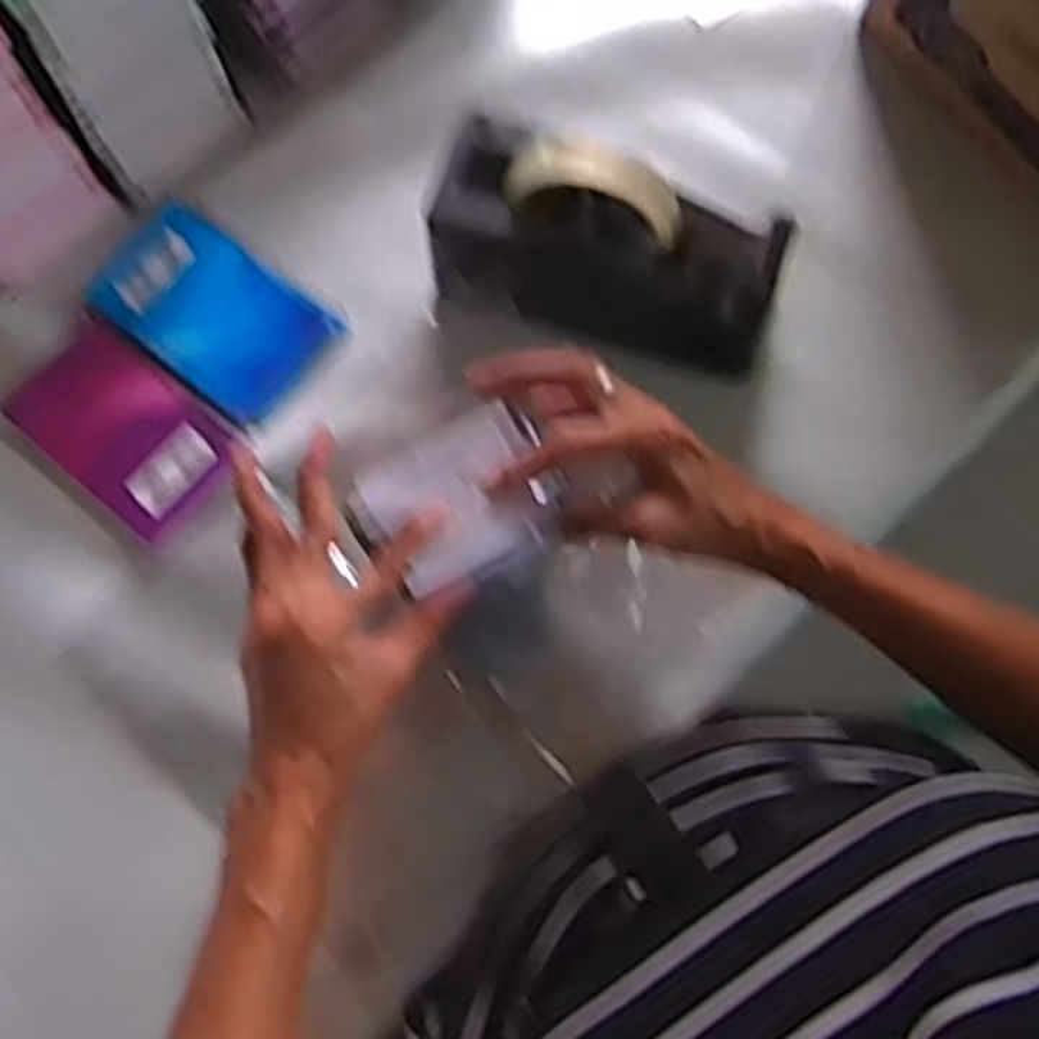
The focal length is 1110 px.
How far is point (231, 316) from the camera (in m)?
0.67
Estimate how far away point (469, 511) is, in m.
0.51
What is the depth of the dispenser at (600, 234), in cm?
62.9
